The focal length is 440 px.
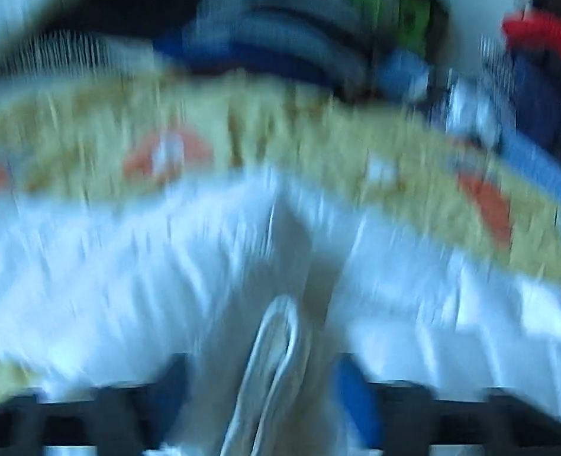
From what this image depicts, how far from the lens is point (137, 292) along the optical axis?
0.618 ft

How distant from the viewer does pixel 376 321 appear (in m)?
0.272

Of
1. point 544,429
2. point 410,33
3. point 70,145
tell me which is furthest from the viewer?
point 410,33

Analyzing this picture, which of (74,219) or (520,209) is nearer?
(74,219)

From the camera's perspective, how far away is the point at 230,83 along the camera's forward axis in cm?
49.6

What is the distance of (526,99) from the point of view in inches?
49.55

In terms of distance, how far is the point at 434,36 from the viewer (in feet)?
7.137

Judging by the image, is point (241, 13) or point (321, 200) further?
point (241, 13)

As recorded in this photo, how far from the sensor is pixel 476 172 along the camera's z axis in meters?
0.570

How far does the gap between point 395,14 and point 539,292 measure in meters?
1.961

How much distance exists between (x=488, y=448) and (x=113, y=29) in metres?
0.762

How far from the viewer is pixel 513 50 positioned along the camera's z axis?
1403mm

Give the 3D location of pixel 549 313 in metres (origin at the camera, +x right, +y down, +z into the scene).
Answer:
(0.239, 0.071, 0.334)

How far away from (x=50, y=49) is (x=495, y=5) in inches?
85.87

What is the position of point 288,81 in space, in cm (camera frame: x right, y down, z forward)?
(1.1, -19.2, 56.0)

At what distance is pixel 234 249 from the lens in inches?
8.58

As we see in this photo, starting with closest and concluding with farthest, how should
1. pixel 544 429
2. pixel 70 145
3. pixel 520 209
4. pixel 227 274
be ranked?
pixel 544 429
pixel 227 274
pixel 70 145
pixel 520 209

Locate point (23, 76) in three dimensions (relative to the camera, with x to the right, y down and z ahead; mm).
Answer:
(-381, -234, 554)

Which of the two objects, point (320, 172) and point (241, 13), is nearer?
point (320, 172)

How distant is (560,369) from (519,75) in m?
1.362

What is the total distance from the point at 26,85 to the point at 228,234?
516 mm

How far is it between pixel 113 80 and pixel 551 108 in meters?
1.317

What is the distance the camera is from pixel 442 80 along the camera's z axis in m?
0.743
